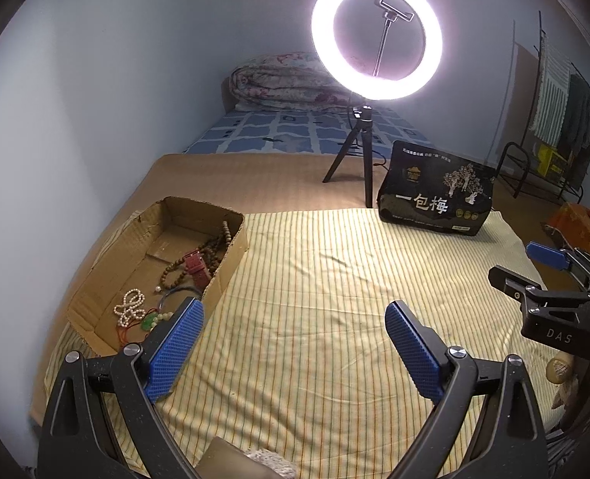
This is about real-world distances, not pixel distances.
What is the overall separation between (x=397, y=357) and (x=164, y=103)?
2.664 feet

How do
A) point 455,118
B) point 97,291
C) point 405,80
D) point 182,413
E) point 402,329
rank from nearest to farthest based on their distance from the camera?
1. point 402,329
2. point 182,413
3. point 97,291
4. point 405,80
5. point 455,118

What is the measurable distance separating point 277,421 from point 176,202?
13.54 inches

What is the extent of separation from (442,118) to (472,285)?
1.696 m

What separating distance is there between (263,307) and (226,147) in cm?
58.6

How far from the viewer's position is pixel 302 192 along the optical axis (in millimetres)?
490

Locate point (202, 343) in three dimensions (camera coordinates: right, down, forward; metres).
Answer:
(-0.111, 0.126, 0.250)

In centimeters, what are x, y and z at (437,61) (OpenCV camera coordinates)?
(27.4, -33.8, 29.2)

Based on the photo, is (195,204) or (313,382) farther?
(195,204)

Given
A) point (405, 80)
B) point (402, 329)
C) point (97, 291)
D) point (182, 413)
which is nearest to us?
point (402, 329)

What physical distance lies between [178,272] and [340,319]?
23.7 centimetres

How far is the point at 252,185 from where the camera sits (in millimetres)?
502

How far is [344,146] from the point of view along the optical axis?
0.458 m

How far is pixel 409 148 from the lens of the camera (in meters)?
0.354

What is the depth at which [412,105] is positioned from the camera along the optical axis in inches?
53.18

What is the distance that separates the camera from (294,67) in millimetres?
893

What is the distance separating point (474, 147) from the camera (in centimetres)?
151.1

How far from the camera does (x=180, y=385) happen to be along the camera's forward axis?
0.209 m

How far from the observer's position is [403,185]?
0.377 metres

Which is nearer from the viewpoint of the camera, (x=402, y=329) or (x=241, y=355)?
(x=402, y=329)

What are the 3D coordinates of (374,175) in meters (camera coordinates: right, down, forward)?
(0.200, -0.161, 0.559)

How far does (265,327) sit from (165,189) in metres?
0.406

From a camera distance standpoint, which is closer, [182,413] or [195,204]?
[182,413]
